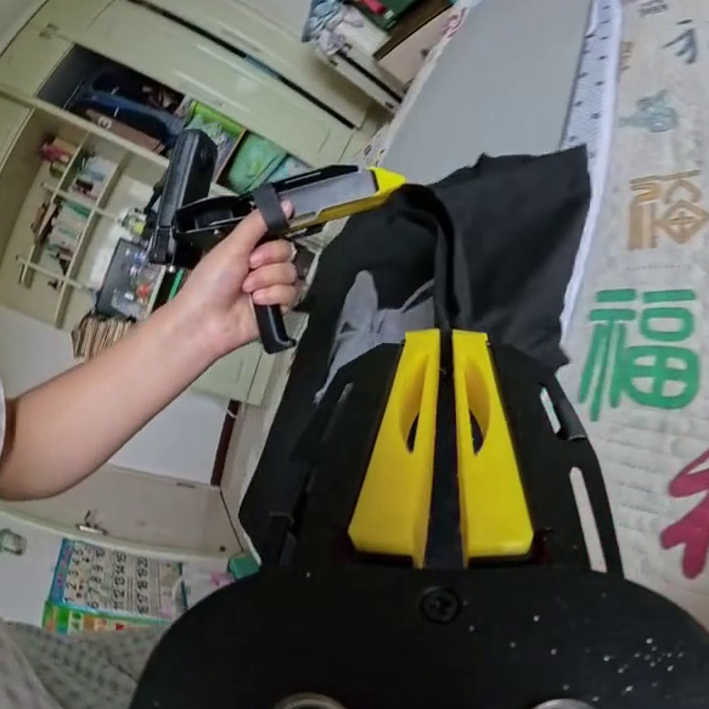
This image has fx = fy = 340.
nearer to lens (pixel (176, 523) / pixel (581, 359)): Pixel (581, 359)
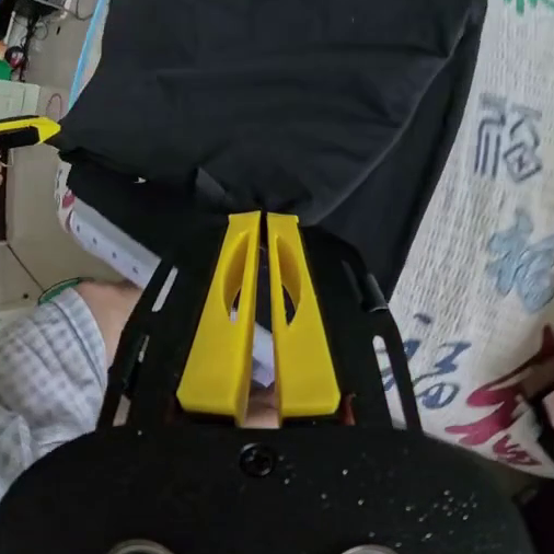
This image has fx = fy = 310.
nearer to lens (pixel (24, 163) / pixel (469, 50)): Pixel (469, 50)
